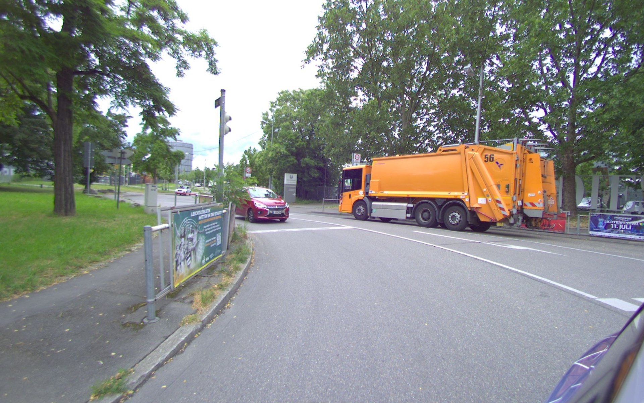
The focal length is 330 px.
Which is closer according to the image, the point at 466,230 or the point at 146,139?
the point at 466,230

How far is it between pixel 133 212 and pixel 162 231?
9442 millimetres

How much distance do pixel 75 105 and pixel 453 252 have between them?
37.7 ft

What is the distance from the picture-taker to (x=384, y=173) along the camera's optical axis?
16.4 metres

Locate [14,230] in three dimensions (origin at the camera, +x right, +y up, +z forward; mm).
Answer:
(-6224, -657, 6830)

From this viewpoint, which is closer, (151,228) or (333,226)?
(151,228)

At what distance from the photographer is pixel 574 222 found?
16878mm

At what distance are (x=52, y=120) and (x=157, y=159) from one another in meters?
49.1

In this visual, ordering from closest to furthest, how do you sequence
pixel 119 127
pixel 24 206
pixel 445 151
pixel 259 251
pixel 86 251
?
1. pixel 86 251
2. pixel 259 251
3. pixel 24 206
4. pixel 445 151
5. pixel 119 127

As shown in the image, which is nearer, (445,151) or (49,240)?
(49,240)

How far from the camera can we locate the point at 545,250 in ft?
28.3

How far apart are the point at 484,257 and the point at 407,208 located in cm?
771

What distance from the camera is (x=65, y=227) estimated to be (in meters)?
7.70

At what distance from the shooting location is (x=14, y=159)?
23802 millimetres

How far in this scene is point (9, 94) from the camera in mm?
10005

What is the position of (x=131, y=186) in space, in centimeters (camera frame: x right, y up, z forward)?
(-3858, 225, 6917)

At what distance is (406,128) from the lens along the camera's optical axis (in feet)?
84.7

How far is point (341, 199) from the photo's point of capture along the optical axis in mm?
18412

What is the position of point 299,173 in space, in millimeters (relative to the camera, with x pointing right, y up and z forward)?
(-2098, 2581, 37427)

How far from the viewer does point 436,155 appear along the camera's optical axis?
14319 mm

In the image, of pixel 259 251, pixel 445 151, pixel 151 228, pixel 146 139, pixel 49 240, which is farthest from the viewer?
pixel 146 139

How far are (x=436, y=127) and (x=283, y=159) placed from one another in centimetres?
1565

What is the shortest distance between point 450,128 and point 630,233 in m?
16.4
